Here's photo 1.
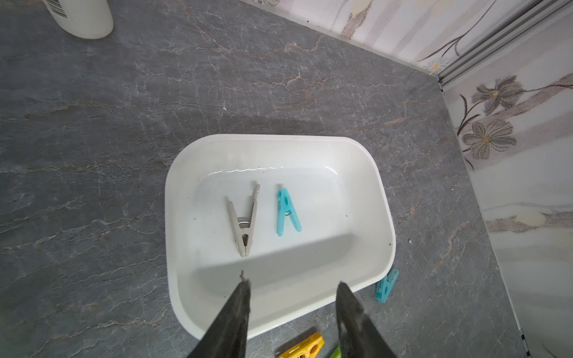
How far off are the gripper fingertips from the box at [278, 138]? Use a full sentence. From the end effector fingertips to the box at [278, 138] it is 14.8 centimetres.
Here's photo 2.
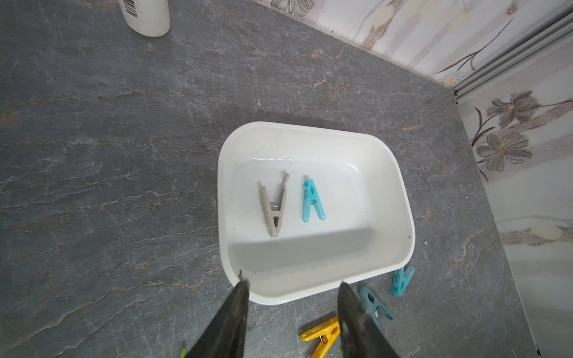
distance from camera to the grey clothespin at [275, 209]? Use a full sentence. The z-distance from the camera to the grey clothespin at [275, 209] is 24.7 centimetres.
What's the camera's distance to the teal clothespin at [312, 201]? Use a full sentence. The camera is separated from the teal clothespin at [312, 201] by 27.5 centimetres.
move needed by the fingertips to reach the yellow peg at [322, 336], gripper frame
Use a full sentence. Seen from the gripper's frame, the fingertips reach the yellow peg at [322, 336] by moving 3.7 centimetres to the right, 17.5 centimetres down and 6.8 centimetres forward.
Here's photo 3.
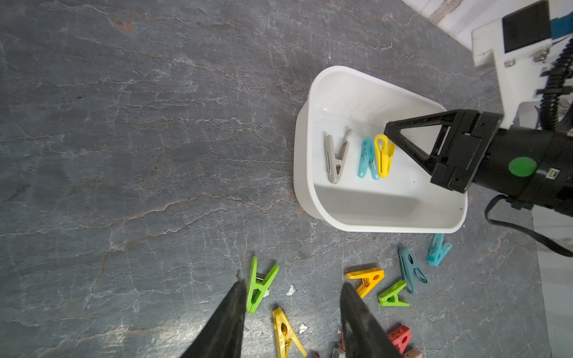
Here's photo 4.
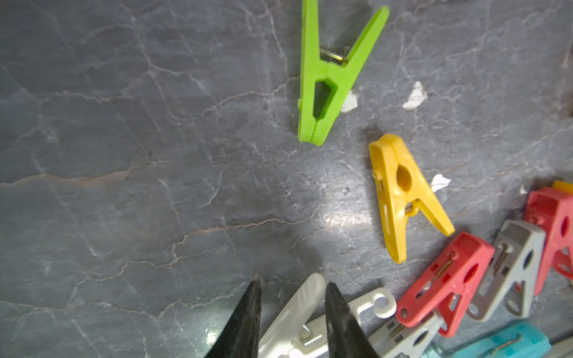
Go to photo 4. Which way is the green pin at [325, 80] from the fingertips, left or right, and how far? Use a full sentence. Measured left/right from the fingertips, the green pin at [325, 80] sits 1.2 centimetres to the right.
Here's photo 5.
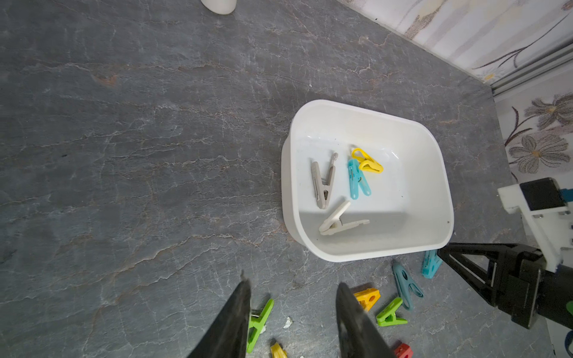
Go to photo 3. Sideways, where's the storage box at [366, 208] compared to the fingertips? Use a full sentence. The lateral shift required before the jaws line up with the storage box at [366, 208] is 10.4 centimetres to the right.
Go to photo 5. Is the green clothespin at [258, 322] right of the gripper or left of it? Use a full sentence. The green clothespin at [258, 322] lies to the gripper's left.
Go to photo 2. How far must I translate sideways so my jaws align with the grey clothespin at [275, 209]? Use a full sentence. The TCP must translate sideways to align with the grey clothespin at [275, 209], by 1.9 centimetres to the left.
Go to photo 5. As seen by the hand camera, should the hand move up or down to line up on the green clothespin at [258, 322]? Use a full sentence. For the jaws to point directly at the green clothespin at [258, 322], the camera frame direction is down.
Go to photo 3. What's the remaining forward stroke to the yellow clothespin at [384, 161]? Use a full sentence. Depth-wise, along the approach, the yellow clothespin at [384, 161] lies in front of the fingers by 18.6 centimetres.
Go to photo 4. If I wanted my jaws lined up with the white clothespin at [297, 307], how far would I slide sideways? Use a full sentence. For the fingers to line up with the white clothespin at [297, 307], the hand should shift 0.3 centimetres to the right.
